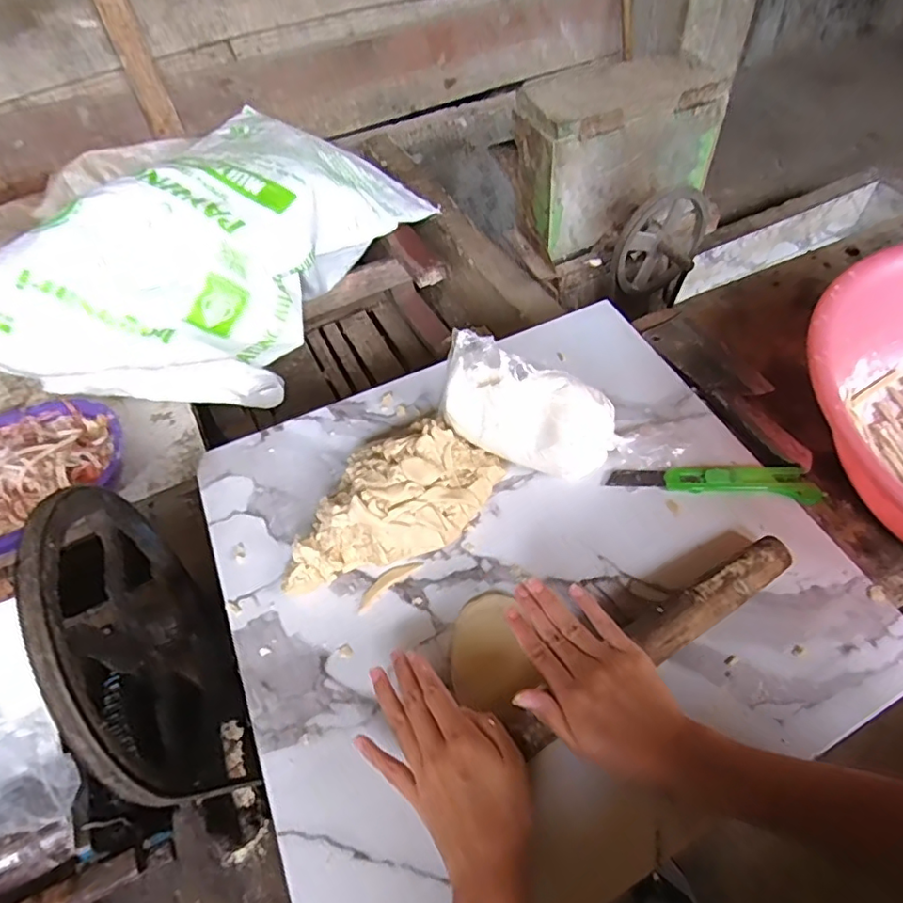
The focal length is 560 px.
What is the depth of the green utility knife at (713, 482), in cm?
53.7
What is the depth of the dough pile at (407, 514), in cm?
50.7
